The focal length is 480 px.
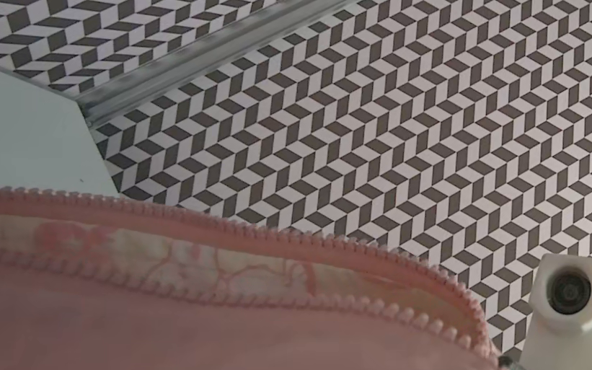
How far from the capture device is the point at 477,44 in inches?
27.11

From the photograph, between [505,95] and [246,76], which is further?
[246,76]

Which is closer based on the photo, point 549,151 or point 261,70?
point 549,151

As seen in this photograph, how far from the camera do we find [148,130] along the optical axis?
82.1 centimetres

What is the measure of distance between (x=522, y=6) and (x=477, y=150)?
0.745ft

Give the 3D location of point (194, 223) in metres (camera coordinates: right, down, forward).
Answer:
(-0.019, 0.008, 0.121)

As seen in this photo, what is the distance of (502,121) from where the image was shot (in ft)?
2.158

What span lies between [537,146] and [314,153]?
32.4 cm

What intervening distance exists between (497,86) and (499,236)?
210 millimetres

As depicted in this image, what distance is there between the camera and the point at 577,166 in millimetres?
609

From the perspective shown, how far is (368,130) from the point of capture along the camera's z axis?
723 mm

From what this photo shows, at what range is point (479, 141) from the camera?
66.4 centimetres

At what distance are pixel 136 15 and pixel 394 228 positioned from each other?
39.5cm

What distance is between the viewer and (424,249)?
670 millimetres

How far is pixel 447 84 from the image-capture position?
0.695m

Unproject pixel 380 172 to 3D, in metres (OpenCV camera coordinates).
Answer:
(0.119, -0.015, 0.707)

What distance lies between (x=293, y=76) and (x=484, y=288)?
403mm

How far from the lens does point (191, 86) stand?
32.18 inches

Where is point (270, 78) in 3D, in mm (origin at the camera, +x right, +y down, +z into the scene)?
(-29, -145, 780)

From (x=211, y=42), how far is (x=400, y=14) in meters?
0.269
